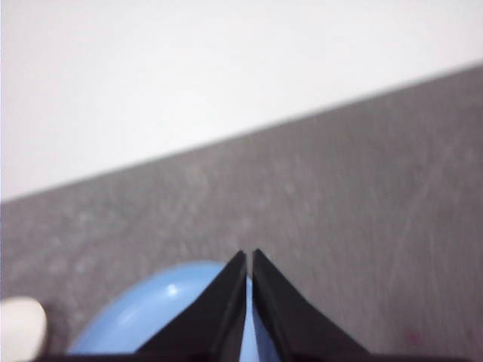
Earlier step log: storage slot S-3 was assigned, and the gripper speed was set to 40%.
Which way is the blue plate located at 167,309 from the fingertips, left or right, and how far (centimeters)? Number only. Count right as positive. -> -8.4
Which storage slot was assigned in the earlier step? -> The assigned storage slot was S-3.
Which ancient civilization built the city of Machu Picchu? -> Machu Picchu was built by the Inca civilization.
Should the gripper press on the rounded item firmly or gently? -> Gently
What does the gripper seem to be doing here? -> It seems to be reaching toward or handling a round blue dish-like object.
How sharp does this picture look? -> Blurry and out of focus
